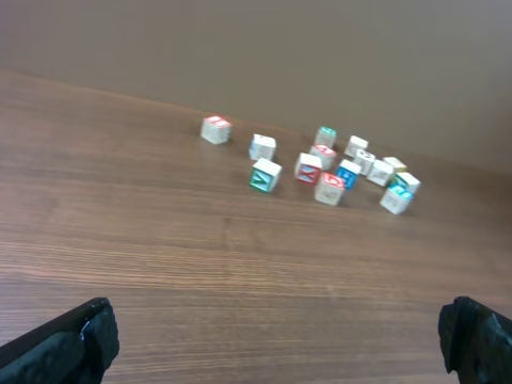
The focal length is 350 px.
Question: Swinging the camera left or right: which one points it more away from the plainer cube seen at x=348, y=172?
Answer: left

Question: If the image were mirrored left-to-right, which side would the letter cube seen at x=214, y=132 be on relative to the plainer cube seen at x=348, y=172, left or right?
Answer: right

